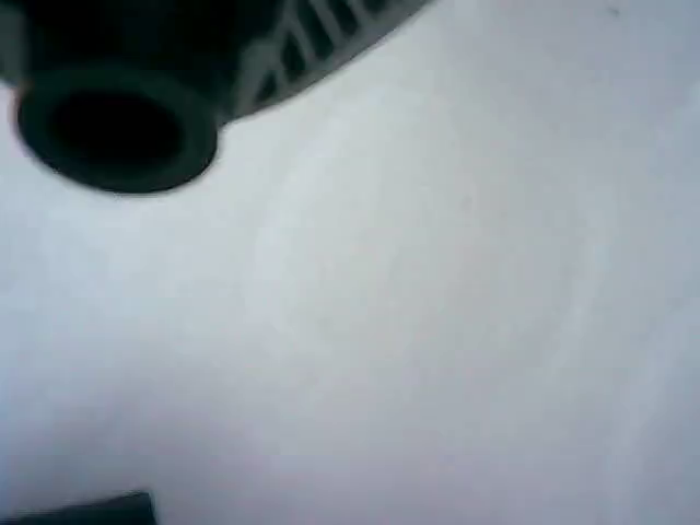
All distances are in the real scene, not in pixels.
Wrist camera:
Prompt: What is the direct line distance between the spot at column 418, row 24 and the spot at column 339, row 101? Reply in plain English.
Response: Close to 1.4 in.

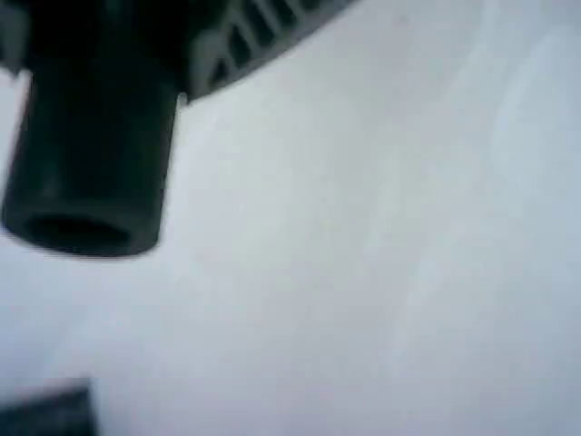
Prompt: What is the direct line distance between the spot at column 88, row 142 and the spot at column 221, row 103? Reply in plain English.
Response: Close to 6.5 in.

